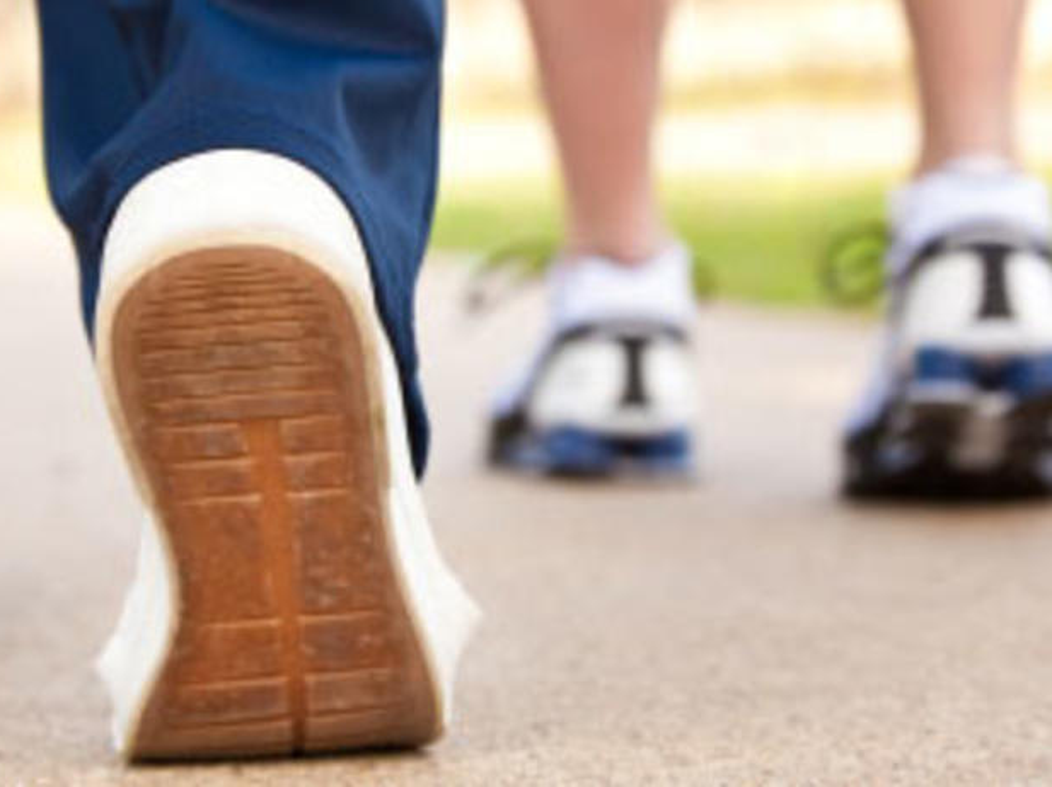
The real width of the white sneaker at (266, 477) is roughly 0.3 ft.
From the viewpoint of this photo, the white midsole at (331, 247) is 4.1 ft away.
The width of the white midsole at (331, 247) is 0.3 ft.
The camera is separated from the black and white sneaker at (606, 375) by 6.3 ft.
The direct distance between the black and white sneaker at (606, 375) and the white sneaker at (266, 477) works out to 2.2 ft.
